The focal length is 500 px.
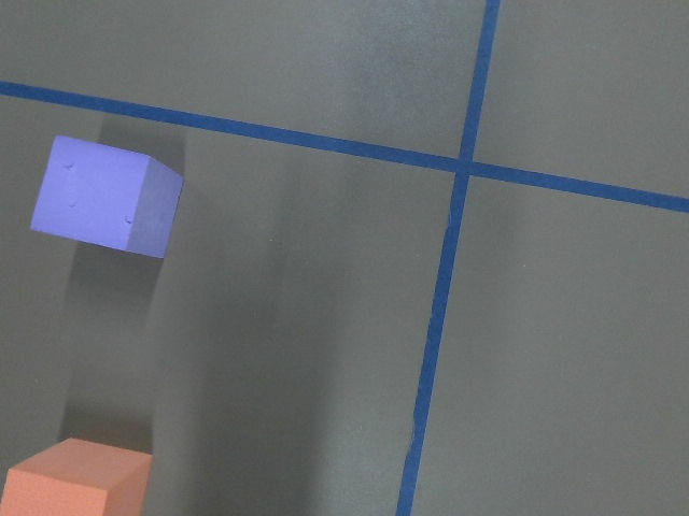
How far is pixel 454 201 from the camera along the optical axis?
1.173 feet

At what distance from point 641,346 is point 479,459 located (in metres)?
0.138

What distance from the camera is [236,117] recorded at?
36.5cm

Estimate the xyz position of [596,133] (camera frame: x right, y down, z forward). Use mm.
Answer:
(183, -89, 359)

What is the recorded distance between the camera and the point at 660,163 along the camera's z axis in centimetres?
35.7

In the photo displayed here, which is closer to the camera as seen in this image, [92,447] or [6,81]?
[92,447]

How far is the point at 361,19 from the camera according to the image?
0.369 meters

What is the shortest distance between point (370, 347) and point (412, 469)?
0.290 feet

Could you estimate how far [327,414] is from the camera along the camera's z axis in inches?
13.70

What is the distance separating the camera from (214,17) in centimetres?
37.1

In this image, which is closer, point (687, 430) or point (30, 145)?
point (687, 430)

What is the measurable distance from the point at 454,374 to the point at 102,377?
249 mm

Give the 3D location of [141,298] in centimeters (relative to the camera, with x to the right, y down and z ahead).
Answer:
(-14.6, 3.0, 35.6)

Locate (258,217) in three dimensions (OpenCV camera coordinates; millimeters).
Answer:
(-62, -28, 359)

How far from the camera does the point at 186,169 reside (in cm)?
36.3

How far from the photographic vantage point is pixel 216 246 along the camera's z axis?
0.358m

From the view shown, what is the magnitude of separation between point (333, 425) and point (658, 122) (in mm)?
320

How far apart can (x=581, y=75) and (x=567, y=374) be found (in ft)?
0.710

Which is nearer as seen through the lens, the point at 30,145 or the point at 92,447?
the point at 92,447

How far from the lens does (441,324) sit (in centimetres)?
35.1

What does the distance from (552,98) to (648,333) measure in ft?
0.595
